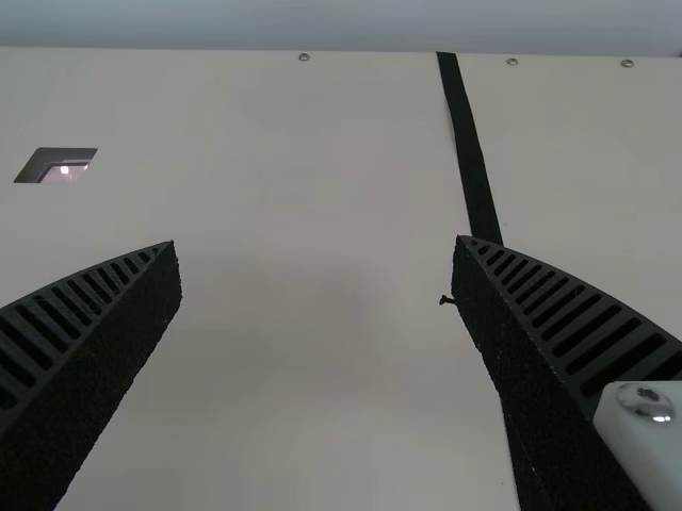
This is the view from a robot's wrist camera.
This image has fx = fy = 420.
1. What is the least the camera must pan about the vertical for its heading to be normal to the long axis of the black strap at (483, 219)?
roughly 88°
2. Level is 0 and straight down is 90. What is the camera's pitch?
roughly 53°
